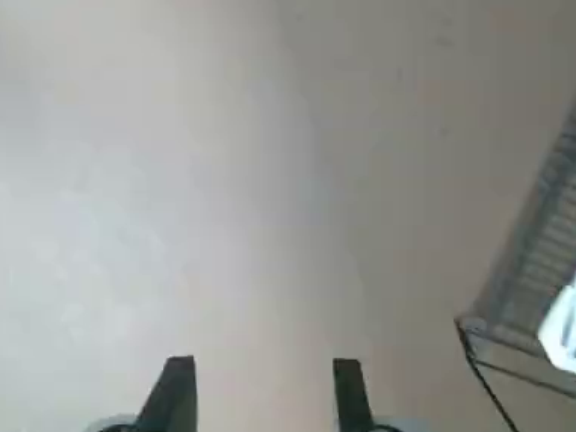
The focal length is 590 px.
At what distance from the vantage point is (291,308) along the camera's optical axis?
566mm

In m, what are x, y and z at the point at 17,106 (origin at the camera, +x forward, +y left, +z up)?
(0.529, 0.246, 0.100)

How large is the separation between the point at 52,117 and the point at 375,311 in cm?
34.8

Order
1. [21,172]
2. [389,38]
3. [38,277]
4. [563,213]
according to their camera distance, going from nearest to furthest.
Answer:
[389,38] < [563,213] < [21,172] < [38,277]

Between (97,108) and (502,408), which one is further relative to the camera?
(502,408)

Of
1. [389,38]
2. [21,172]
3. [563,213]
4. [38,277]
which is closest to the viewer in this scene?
[389,38]

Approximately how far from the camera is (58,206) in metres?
0.56

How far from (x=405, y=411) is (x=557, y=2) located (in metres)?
0.40

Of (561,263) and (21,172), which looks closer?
(561,263)

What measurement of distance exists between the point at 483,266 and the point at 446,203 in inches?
2.74

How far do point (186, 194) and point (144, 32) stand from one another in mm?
147

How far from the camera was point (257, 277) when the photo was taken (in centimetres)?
55.9

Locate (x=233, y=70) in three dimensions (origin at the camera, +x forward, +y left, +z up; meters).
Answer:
(0.493, 0.046, 0.125)

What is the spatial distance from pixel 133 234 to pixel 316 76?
0.754 ft

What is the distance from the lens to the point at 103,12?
0.49 m

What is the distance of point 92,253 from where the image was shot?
22.54 inches

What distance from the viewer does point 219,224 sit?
545 millimetres

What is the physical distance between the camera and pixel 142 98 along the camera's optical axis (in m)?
0.51

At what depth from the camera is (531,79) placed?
1.531 ft

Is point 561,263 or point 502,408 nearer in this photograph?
point 561,263

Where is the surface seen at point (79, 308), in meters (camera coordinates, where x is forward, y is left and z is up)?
(0.597, 0.209, -0.093)

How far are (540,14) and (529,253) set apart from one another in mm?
205

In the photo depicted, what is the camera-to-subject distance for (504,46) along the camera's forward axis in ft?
1.51
